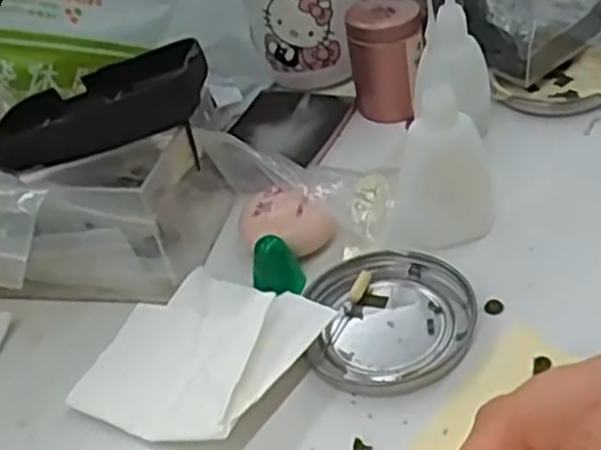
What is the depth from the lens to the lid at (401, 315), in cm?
34.5
